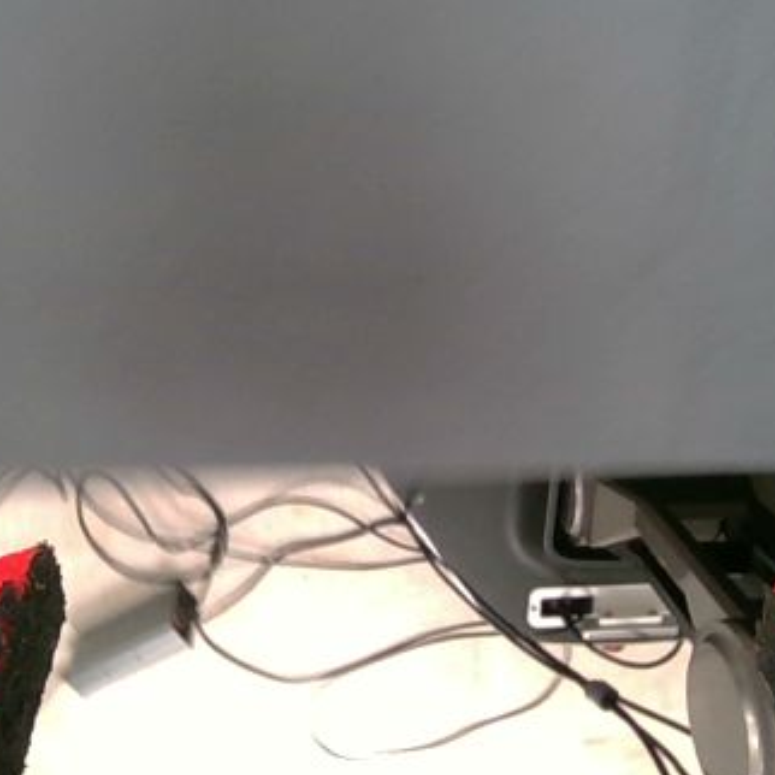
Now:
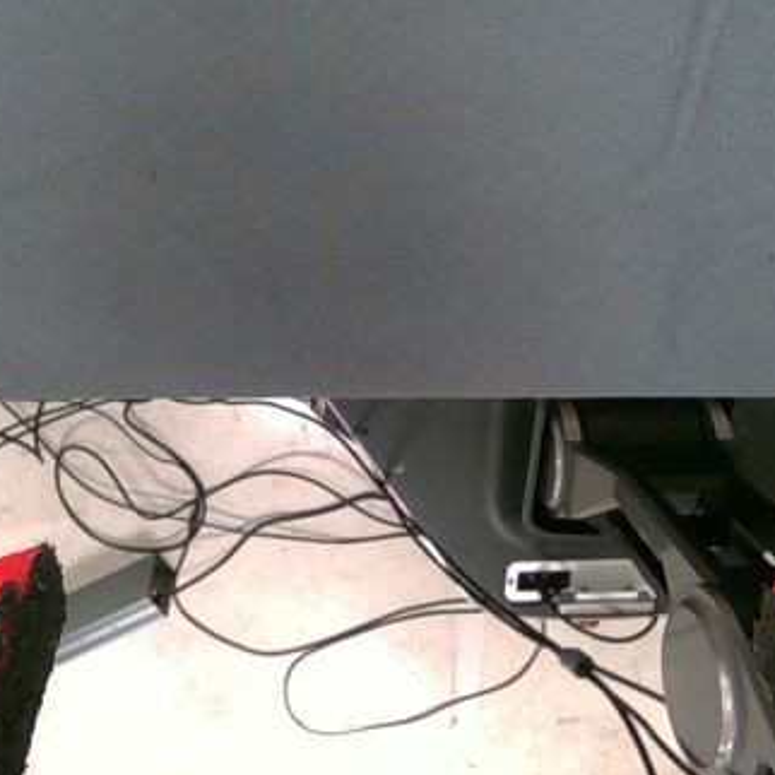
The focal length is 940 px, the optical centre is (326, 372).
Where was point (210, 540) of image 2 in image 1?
[233, 570]
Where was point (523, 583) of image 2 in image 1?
[546, 609]
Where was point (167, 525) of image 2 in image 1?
[190, 557]
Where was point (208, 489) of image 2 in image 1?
[230, 520]
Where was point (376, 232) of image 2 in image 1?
[400, 322]
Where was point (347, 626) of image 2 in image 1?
[370, 652]
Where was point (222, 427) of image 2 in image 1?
hidden
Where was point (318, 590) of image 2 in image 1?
[341, 617]
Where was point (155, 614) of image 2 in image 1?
[180, 645]
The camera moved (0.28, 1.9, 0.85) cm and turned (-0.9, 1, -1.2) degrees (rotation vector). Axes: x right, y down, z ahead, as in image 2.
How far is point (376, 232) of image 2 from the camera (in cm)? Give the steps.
Match in image 1: (400, 322)
Lens distortion: small
Without the rotation = (400, 322) rotated by (0.9, -1, 1.2) degrees = (385, 309)
Parallax in y = 309 - 232 = 77 px
Pixels from centre = 309 - 372 = -63 px
Depth = (focal length * move down - pixels from centre * move ahead) / parallax = (940 * 1.9 - (-63) * 0.85) / 77 = (1786 - (-53.55)) / 77 = 1839.55 / 77 = 23.9 cm
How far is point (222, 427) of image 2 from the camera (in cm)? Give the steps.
Match in image 1: hidden, so can't triangulate
Depth ~ 133.9 cm
